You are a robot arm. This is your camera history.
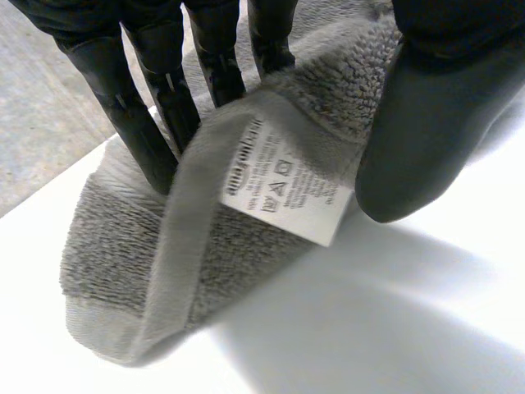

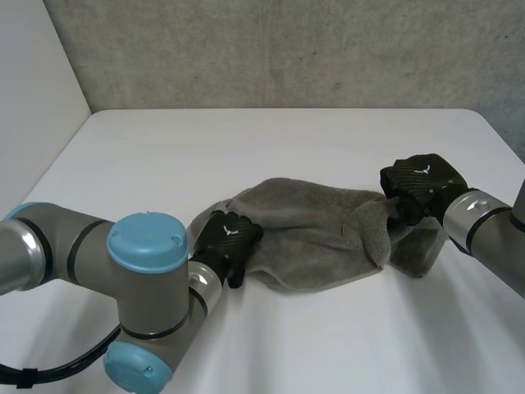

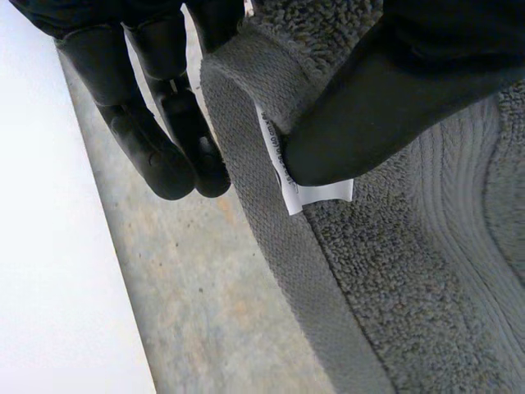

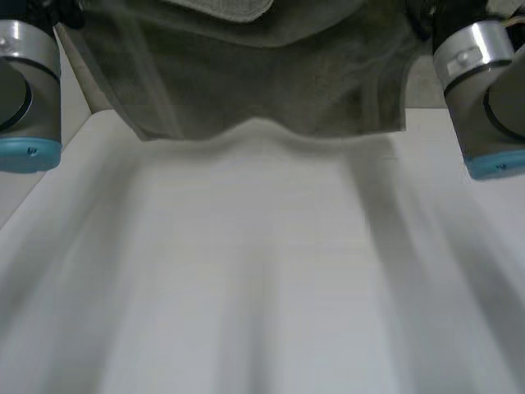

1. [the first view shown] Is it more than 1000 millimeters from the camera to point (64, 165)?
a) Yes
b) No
b)
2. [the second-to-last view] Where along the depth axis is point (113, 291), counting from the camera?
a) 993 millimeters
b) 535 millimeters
b)
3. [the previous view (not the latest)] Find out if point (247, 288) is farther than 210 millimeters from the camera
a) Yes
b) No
a)
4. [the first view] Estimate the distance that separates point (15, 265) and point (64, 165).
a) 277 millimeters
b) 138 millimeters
a)
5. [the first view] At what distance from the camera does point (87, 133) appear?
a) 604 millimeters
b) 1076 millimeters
a)
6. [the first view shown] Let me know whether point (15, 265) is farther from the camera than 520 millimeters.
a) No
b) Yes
a)
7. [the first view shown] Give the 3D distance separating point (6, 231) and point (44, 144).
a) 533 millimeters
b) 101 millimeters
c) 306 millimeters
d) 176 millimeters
d)
